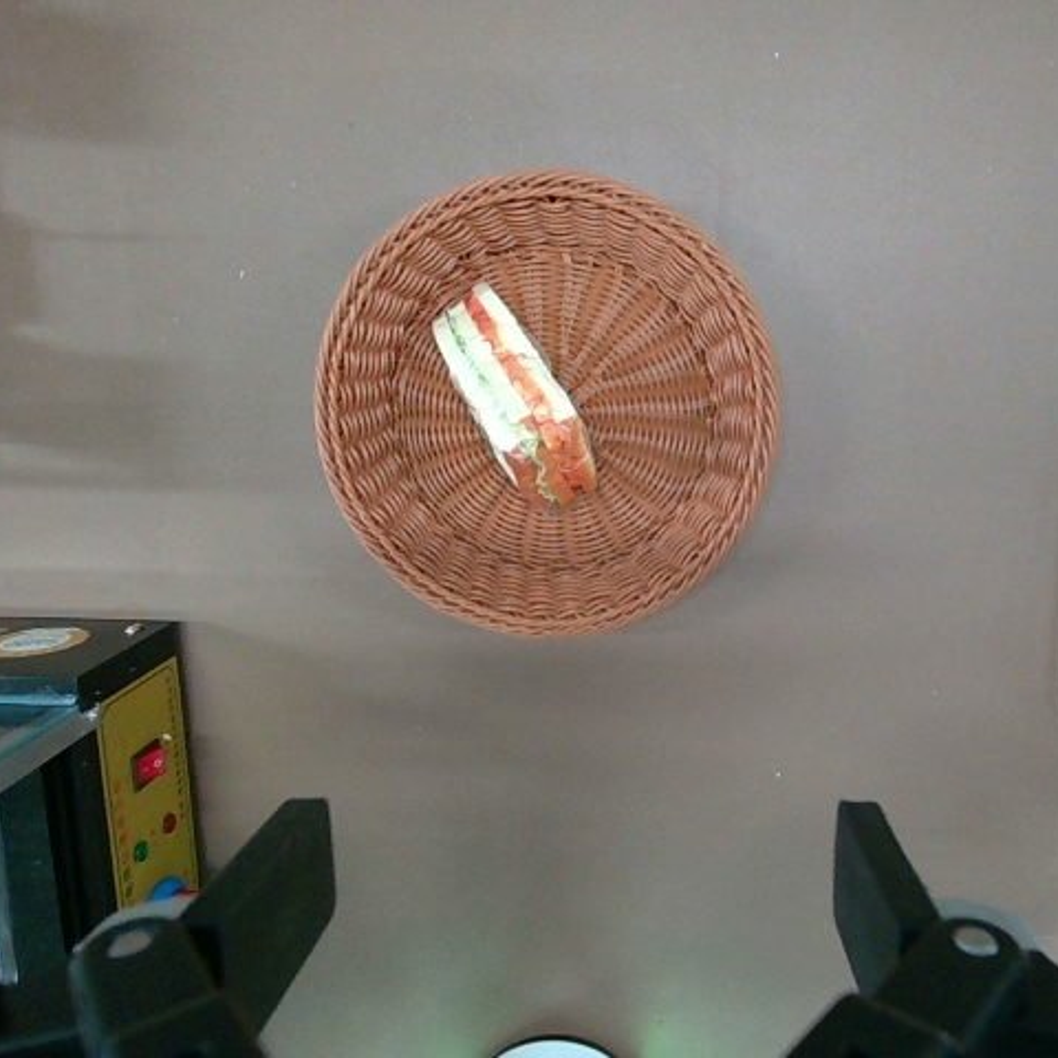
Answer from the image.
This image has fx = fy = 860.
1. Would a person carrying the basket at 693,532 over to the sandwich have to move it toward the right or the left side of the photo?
Left.
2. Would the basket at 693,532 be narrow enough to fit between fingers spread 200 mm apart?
No.
